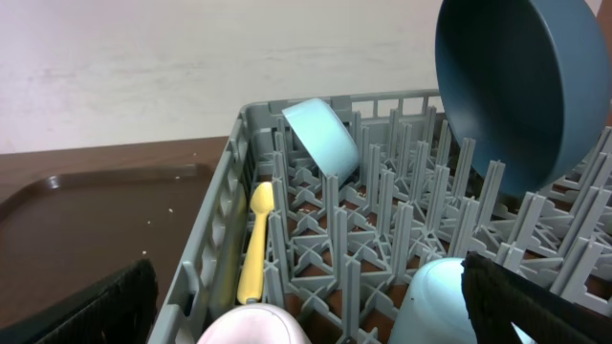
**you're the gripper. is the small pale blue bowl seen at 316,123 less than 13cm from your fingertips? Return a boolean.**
False

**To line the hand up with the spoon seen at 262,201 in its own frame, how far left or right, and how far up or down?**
Left by 4.9cm, then down by 11.4cm

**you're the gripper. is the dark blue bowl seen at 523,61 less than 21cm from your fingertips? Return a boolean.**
False

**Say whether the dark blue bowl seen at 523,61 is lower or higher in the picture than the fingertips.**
Higher

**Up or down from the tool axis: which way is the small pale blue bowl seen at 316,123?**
Down

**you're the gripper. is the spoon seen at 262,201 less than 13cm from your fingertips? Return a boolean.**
False

